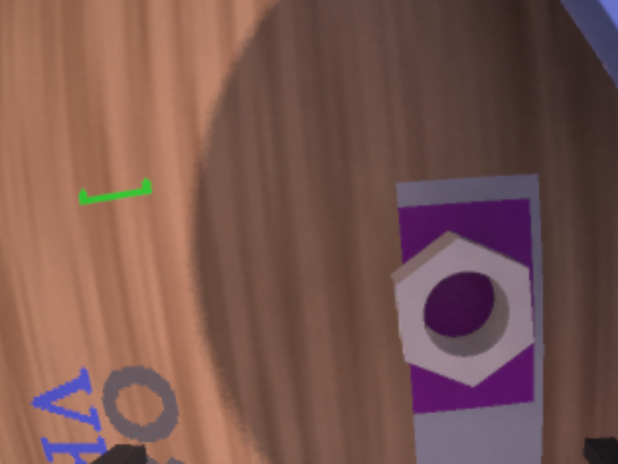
Give me the depth of the point at (200, 113). Answer in mm. Number only.
Answer: 120
What's the straight distance from the nut at (478, 344) over to the point at (214, 176)? Answer in mm. Number only.
Answer: 65
how far away is the nut at (478, 344) from the camera in this shot
Answer in mm. Number only.
Answer: 111
What's the camera's distance to the point at (549, 374)? Answer in mm. Number only.
Answer: 118
